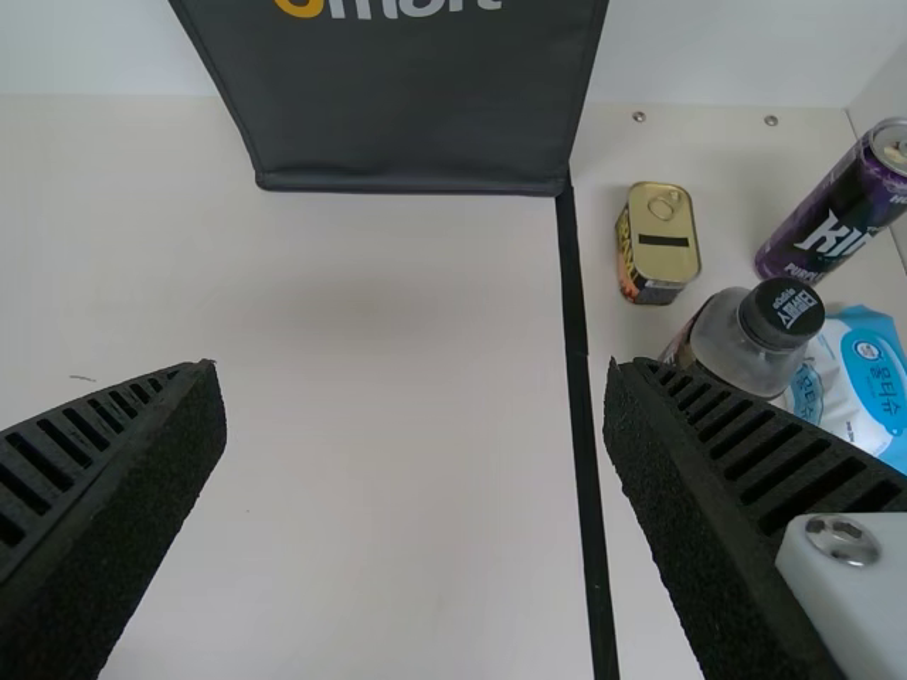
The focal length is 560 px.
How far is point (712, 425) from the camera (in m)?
0.088
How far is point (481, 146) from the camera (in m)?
0.496
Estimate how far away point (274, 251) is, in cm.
51.3
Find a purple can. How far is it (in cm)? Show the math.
Position in the image: (860, 197)
Edge pixels: (819, 183), (872, 236)
Apparent span = √((872 − 819)² + (236 − 183)²) = 75 px
Actual span ≈ 5.5 cm
Depth = focal length × actual span ÷ apparent span = 560 × 5.5 ÷ 75 = 41.1 cm
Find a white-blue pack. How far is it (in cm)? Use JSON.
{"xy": [848, 388], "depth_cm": 41.4}
